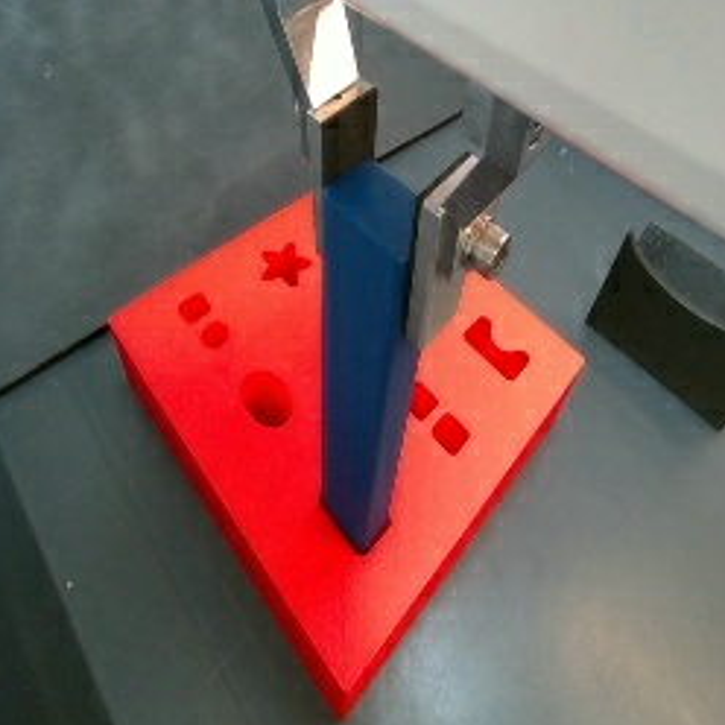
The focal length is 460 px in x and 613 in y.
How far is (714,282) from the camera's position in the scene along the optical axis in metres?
0.41

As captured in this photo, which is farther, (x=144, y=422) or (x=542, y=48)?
(x=144, y=422)

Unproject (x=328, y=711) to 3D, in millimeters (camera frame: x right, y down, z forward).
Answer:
(-17, 136, 234)

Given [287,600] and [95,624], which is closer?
[287,600]

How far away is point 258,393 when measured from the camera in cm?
28.8

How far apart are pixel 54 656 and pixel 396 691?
176 mm

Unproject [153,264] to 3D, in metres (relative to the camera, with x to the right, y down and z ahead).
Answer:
(-0.169, -0.059, 0.367)

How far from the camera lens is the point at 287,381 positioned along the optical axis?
279 mm

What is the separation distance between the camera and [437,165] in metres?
0.52

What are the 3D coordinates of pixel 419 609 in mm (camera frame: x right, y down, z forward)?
(31, 101, 249)

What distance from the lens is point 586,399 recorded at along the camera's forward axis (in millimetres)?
361

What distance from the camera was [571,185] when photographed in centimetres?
52.4

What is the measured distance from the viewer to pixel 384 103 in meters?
0.51

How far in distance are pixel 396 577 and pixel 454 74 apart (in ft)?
1.66

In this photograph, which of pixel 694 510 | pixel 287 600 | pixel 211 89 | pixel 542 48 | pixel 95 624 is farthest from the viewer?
pixel 211 89

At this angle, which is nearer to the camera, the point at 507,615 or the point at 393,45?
the point at 507,615

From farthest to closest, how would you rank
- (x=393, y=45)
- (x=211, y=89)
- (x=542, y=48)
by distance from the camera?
(x=393, y=45)
(x=211, y=89)
(x=542, y=48)

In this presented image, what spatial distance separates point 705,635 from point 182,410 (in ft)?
1.06

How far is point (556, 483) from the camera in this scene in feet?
1.05

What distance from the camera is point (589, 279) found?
0.44 meters

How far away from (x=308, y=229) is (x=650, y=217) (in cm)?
39.0

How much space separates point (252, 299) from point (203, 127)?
6.17 inches

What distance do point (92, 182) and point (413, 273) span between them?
1.050ft
